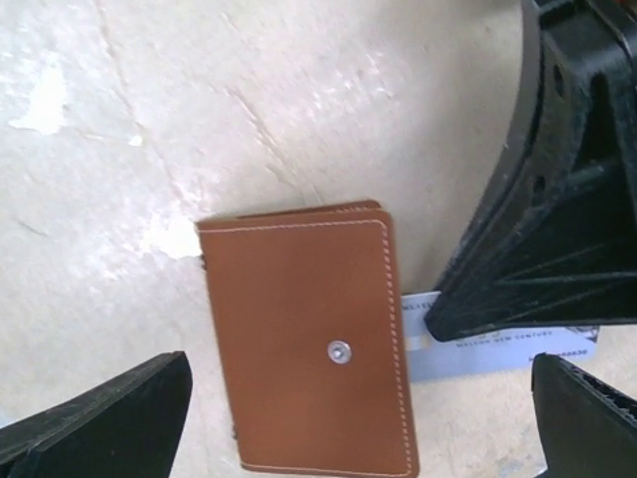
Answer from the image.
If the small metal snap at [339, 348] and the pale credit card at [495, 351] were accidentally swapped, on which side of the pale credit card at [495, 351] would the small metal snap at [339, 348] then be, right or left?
Right
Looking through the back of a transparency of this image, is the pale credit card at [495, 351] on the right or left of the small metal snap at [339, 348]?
Left
